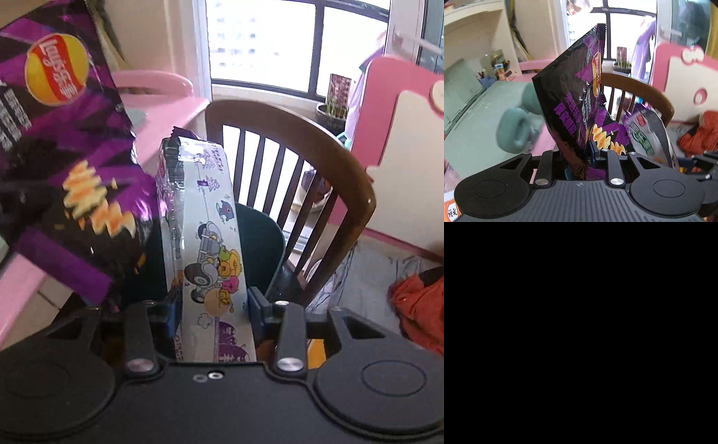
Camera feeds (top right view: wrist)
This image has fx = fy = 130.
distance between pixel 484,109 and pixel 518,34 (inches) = 18
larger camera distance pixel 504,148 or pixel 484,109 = pixel 484,109
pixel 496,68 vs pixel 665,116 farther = pixel 496,68
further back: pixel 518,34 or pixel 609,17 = pixel 609,17
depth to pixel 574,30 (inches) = 71
